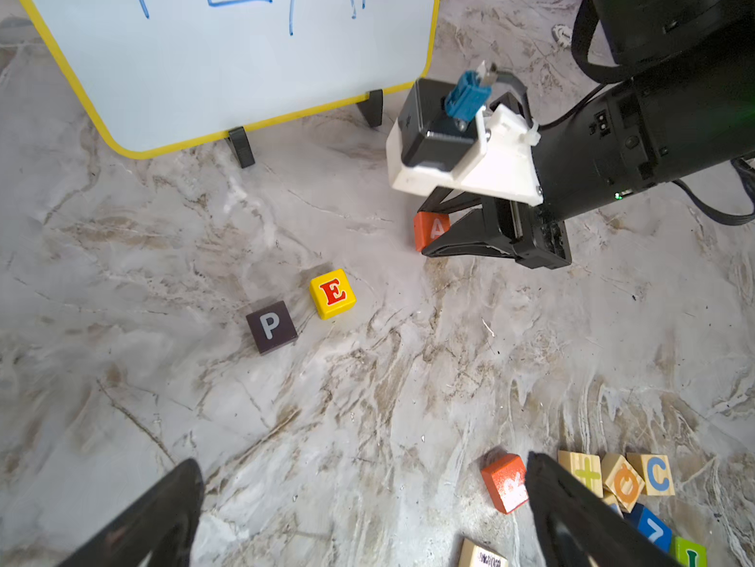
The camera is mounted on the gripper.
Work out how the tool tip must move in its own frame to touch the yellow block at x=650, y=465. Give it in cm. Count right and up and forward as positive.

[+24.4, -16.5, +12.3]

